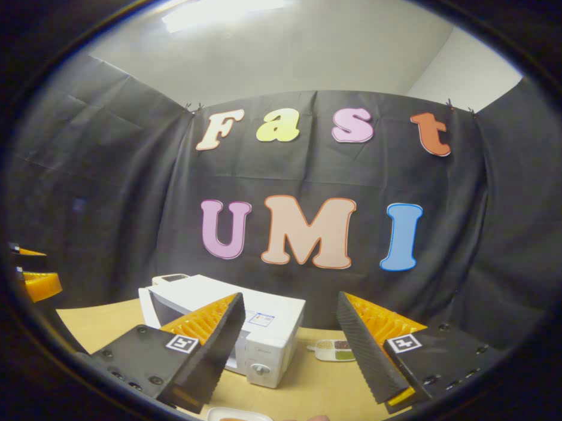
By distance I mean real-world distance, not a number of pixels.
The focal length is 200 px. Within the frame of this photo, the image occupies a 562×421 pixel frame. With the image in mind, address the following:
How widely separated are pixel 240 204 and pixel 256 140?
0.372 metres

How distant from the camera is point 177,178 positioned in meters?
0.938

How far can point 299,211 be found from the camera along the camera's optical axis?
2.626ft

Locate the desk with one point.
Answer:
[323, 386]

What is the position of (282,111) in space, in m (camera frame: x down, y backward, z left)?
(-0.604, -0.913, -0.001)

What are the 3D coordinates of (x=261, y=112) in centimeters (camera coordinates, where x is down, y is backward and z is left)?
(-62.1, -94.4, 11.8)

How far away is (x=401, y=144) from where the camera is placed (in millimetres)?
714

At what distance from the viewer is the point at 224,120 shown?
966 mm

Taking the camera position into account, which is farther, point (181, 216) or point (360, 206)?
point (181, 216)

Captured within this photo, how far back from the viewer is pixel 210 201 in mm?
861

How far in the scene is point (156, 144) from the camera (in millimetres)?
937

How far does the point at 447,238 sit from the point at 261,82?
7.609 ft

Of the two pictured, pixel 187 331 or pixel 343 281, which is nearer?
pixel 187 331

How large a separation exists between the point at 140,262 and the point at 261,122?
3.688 ft

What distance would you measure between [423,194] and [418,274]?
1.297 feet

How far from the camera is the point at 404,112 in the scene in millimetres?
730

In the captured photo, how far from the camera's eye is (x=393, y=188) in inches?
27.85
